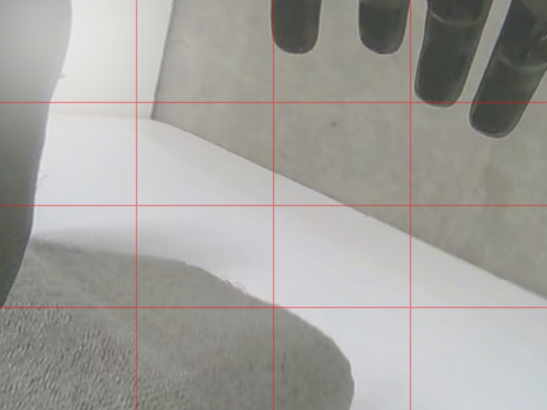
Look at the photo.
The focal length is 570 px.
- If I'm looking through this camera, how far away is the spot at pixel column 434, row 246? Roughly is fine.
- 73cm
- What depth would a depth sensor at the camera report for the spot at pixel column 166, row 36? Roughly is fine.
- 98cm
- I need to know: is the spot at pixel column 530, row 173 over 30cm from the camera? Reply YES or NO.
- YES
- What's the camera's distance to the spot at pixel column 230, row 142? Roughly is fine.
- 93cm
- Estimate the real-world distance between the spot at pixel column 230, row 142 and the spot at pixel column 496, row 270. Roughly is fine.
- 46cm
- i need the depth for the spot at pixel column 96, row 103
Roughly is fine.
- 92cm
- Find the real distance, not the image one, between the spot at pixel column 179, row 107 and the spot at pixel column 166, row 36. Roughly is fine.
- 12cm
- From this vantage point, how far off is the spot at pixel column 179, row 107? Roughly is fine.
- 100cm
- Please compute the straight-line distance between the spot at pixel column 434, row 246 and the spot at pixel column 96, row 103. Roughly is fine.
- 57cm
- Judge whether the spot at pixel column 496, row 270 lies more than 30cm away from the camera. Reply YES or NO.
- YES
